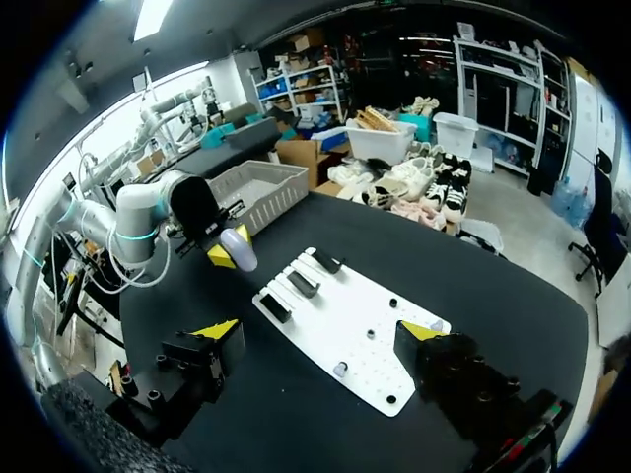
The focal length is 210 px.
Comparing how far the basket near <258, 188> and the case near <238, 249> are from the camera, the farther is the basket.
